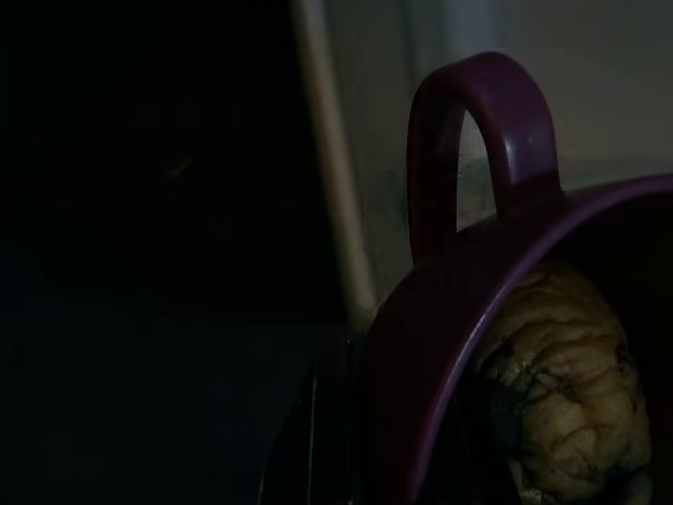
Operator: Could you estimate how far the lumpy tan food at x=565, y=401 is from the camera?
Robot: 8.9 cm or so.
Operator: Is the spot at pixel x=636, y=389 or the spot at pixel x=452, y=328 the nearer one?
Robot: The spot at pixel x=452, y=328, by the look of it.
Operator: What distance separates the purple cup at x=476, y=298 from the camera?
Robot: I'd estimate 7.0 cm.
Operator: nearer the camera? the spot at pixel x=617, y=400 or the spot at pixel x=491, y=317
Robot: It looks like the spot at pixel x=491, y=317 is nearer.
